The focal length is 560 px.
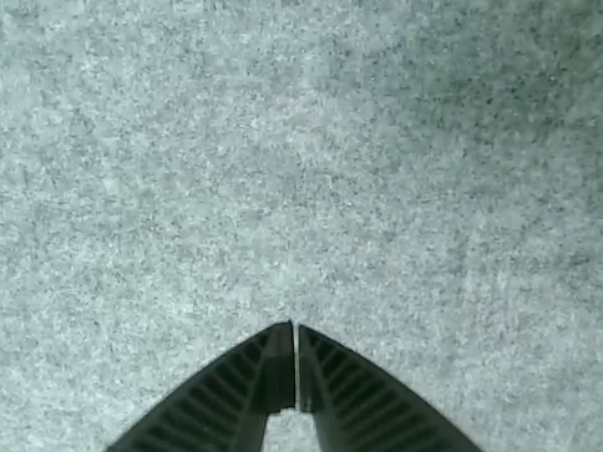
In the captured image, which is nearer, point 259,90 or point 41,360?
point 259,90

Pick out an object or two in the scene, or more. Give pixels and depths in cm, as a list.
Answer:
- grey carpet (328, 131): 20.8 cm

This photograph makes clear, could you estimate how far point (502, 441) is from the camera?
0.22 meters

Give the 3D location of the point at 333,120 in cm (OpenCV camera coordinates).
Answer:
(1.2, -3.9, 20.6)

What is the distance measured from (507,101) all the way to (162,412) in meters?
0.16

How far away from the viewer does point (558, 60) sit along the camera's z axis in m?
0.19

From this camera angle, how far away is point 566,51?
0.19 metres

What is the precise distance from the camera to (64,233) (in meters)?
0.23

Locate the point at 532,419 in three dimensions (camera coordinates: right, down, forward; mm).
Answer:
(92, 77, 219)

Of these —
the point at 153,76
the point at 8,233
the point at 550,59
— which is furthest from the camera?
the point at 8,233

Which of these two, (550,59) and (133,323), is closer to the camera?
(550,59)

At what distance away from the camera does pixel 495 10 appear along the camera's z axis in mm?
191

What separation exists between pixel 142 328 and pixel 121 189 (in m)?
0.06

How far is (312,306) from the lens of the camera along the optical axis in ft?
0.73

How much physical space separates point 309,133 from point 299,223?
0.03 meters

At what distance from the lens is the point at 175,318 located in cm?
23.2

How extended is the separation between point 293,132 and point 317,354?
108 mm

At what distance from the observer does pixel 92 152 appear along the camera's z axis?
0.730 ft
